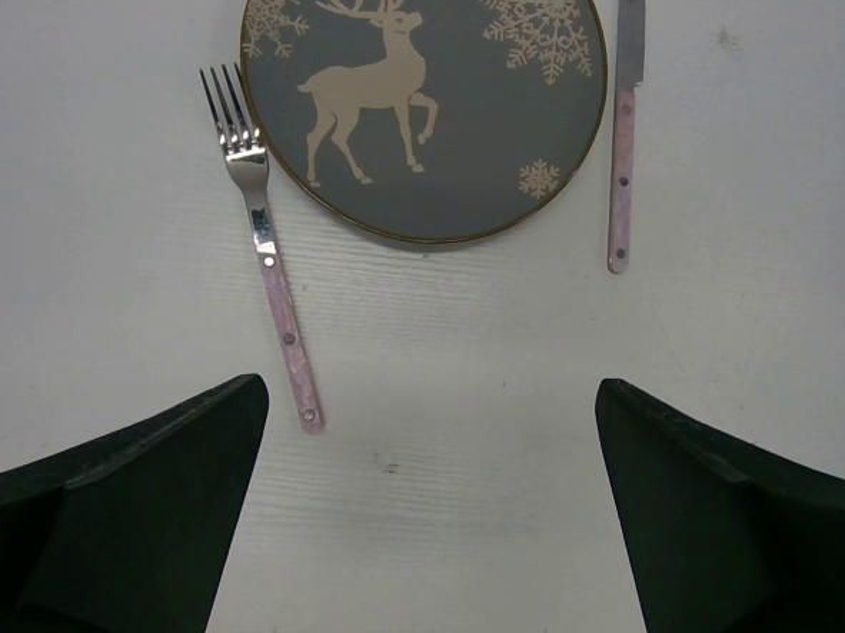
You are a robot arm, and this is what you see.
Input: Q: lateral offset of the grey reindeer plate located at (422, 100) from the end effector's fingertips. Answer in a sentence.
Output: The TCP must translate sideways to align with the grey reindeer plate located at (422, 100), by 1.3 centimetres left.
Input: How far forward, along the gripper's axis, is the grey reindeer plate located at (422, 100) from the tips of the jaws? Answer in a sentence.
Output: In the gripper's forward direction, the gap from the tips to the grey reindeer plate located at (422, 100) measures 23.7 centimetres.
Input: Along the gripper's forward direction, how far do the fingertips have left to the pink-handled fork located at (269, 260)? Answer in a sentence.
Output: Looking down the gripper's axis, the fingertips are behind the pink-handled fork located at (269, 260) by 15.3 centimetres.
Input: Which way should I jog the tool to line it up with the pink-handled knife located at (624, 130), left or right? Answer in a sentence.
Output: To reach the pink-handled knife located at (624, 130), the hand has to go right.
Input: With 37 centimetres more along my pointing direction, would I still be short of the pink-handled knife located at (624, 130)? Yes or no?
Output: No.
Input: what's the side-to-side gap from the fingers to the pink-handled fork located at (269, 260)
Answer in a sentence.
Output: The lateral offset of the pink-handled fork located at (269, 260) from the gripper fingertips is 10.1 centimetres left.
